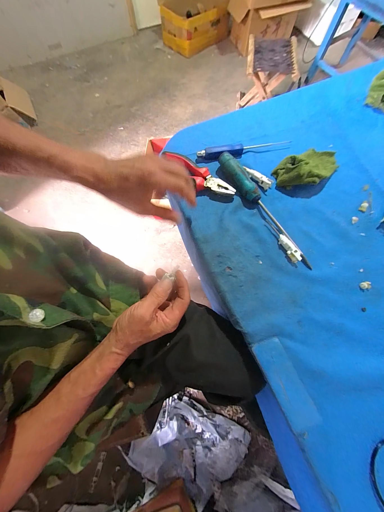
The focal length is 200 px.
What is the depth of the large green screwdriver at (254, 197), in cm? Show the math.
Edges: (219, 157), (312, 269)
Actual span parallel to the image plane ~ 25.3 cm
Span in the image = sqrt((312 - 219)**2 + (269 - 157)**2) = 146 px
Distance = focal length * actual span / span in the image = 200 * 25.3 / 146 = 34.7 cm
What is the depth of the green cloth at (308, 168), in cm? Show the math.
Edges: (271, 174), (334, 154)
Actual span parallel to the image plane ~ 12.5 cm
Span in the image = sqrt((334 - 271)**2 + (174 - 154)**2) = 66 px
Distance = focal length * actual span / span in the image = 200 * 12.5 / 66 = 37.9 cm
